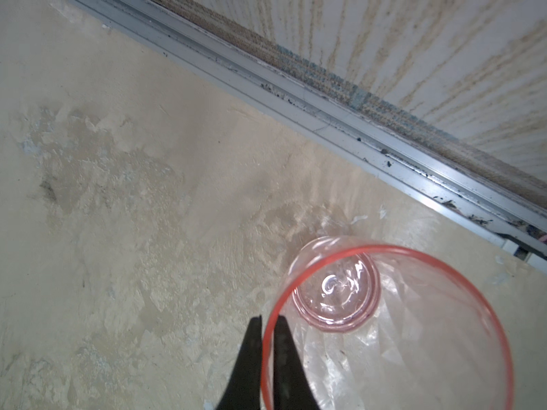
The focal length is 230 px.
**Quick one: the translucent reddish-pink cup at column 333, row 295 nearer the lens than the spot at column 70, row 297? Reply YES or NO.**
YES

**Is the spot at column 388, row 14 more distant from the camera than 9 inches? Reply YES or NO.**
NO

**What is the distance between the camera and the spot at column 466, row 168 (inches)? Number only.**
7.9

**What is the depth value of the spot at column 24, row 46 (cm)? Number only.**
19.8

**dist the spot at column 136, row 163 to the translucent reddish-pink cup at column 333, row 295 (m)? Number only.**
0.182

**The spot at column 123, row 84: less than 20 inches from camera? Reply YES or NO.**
YES

